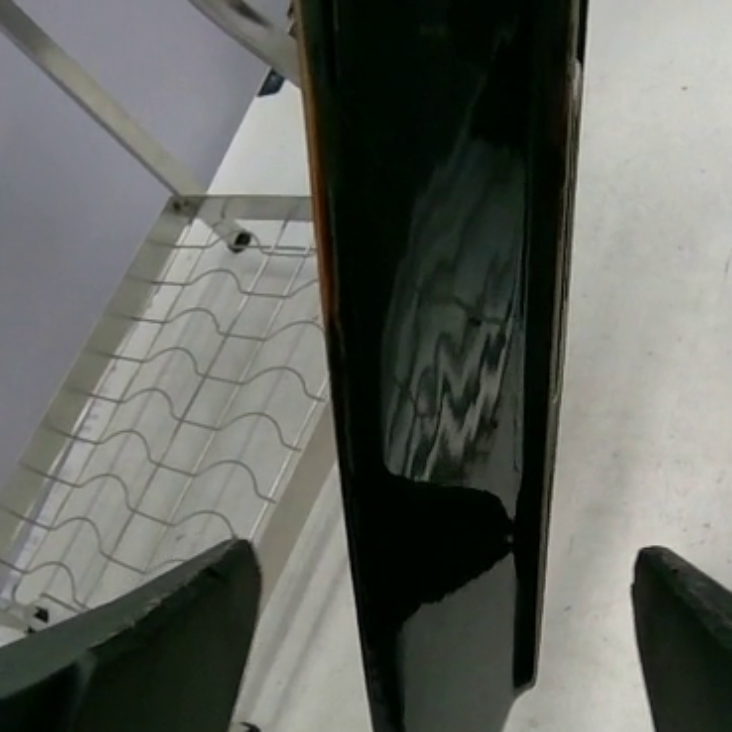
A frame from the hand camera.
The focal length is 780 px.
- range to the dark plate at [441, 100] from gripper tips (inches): 3.7
